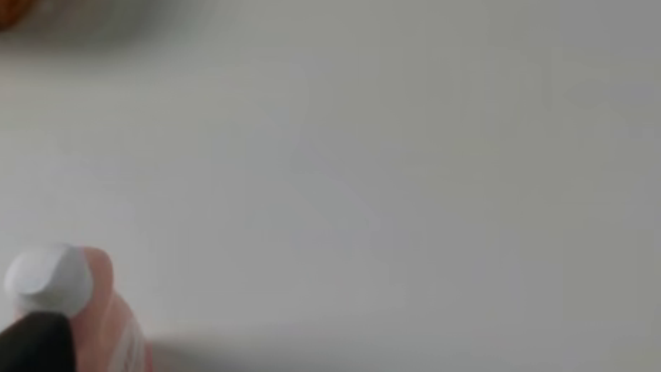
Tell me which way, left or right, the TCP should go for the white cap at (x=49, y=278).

Left

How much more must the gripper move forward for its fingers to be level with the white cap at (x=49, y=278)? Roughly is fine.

15 cm

